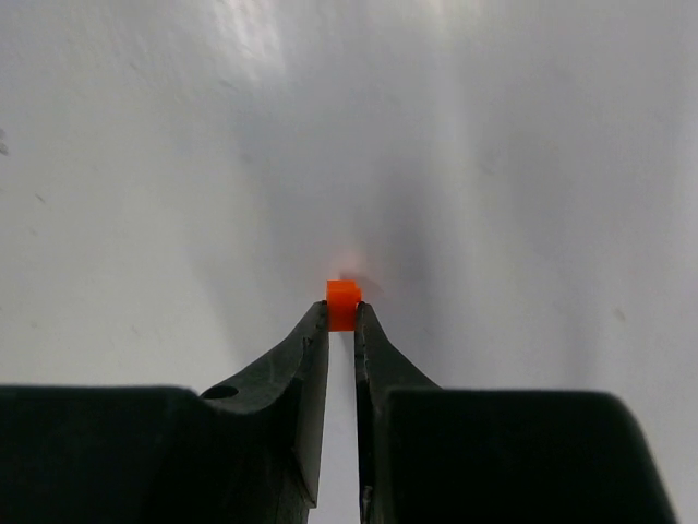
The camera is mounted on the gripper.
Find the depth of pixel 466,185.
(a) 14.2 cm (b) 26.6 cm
a

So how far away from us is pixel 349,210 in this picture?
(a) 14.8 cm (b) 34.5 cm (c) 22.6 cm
a

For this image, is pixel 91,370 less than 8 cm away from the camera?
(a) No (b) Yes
a

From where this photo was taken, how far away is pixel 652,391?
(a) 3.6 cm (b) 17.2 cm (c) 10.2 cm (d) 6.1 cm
b

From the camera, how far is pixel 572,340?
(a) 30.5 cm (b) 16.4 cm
b

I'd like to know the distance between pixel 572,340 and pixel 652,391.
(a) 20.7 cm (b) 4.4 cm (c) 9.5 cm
b

